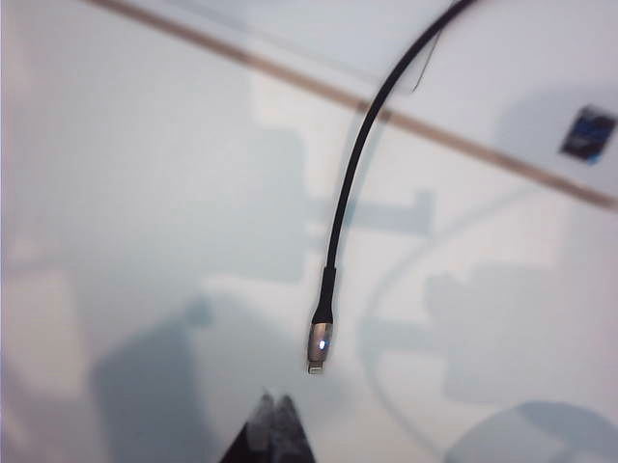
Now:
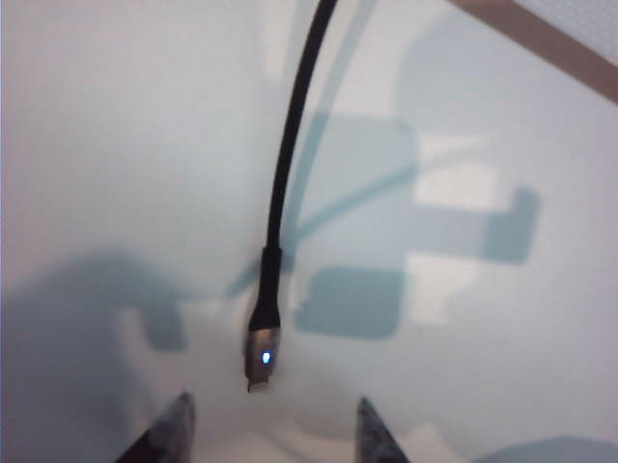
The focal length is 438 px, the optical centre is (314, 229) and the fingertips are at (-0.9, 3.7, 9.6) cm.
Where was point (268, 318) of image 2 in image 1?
[325, 316]
